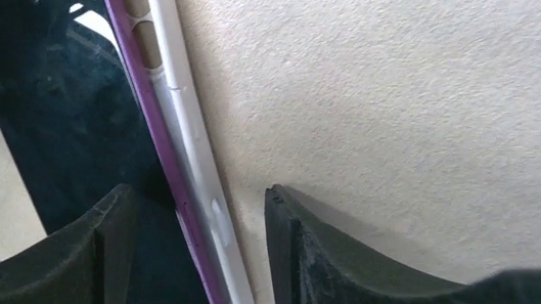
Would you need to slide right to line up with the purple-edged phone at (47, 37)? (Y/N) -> N
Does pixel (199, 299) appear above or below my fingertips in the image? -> below
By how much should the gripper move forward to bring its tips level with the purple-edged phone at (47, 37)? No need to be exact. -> 4 centimetres
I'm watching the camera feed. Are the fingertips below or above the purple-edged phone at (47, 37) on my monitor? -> below
